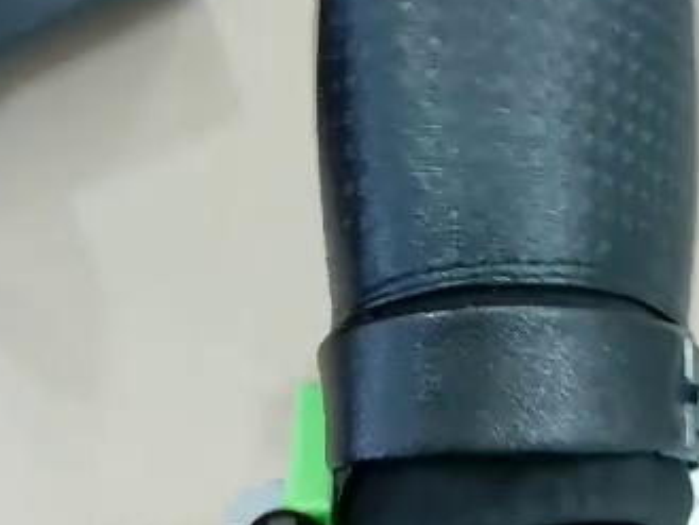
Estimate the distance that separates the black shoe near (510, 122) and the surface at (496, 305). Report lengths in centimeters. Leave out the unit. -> 2.7
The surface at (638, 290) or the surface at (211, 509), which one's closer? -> surface at (638, 290)
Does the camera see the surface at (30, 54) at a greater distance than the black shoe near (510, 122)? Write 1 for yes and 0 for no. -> 1
